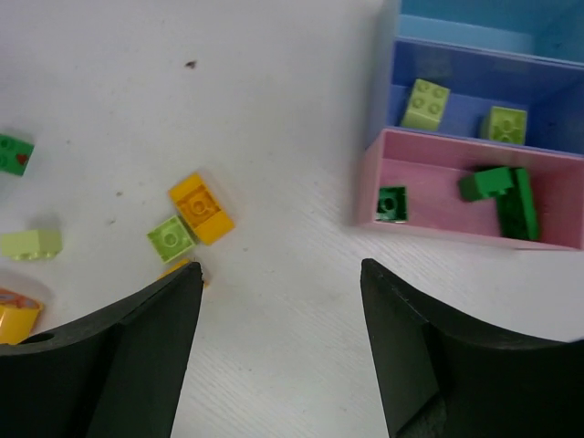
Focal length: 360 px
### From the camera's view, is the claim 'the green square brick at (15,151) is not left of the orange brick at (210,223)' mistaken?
yes

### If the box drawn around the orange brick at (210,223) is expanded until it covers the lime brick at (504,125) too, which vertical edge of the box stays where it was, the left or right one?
left

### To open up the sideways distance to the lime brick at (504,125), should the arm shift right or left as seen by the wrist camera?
left

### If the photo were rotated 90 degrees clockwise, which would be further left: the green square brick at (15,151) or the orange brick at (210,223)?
the orange brick

